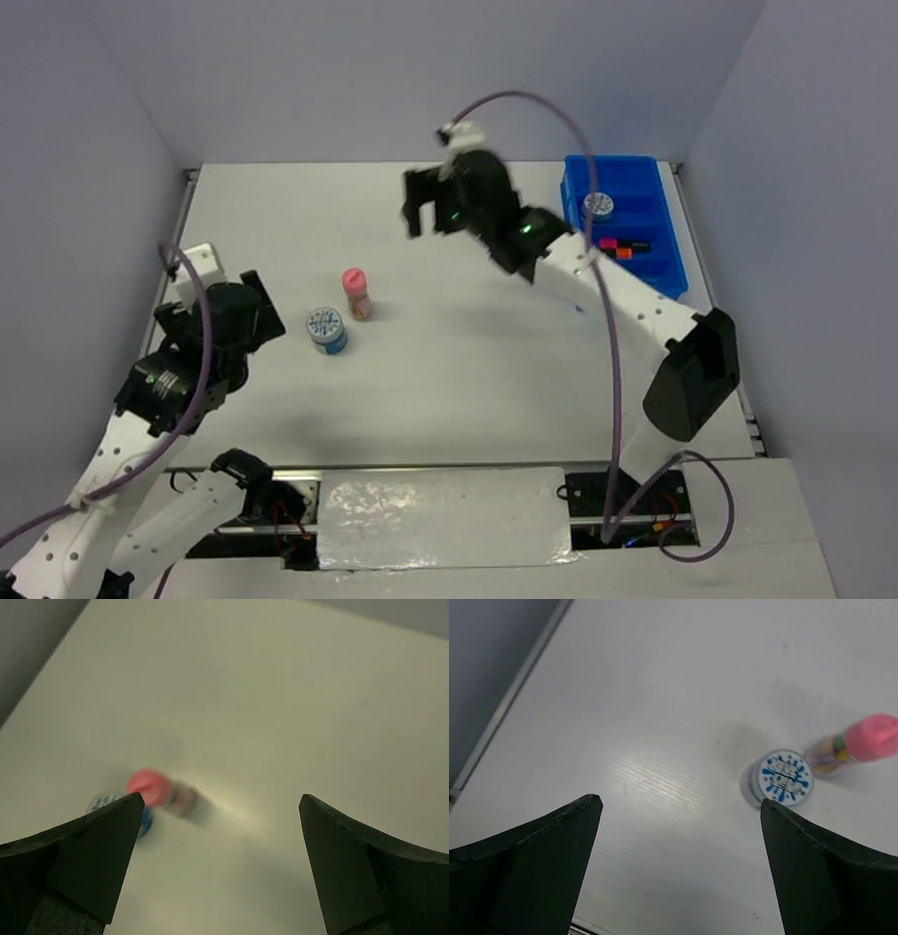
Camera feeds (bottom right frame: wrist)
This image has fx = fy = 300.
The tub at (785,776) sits 19.5cm from the gripper's fingertips.
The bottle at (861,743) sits 21.0cm from the gripper's fingertips.
